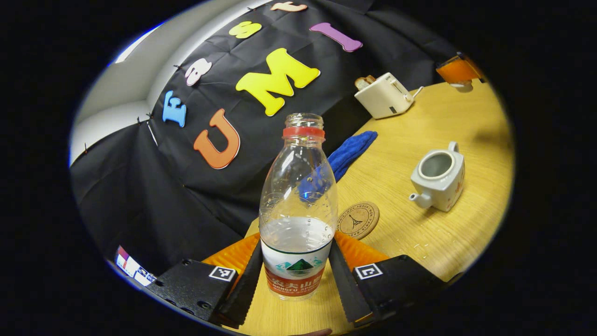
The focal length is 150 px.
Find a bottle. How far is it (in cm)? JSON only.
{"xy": [299, 192], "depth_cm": 9.1}
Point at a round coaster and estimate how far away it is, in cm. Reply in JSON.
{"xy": [351, 225], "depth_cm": 21.5}
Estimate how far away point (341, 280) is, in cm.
7.0
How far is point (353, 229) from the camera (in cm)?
20.5
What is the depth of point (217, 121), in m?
0.632
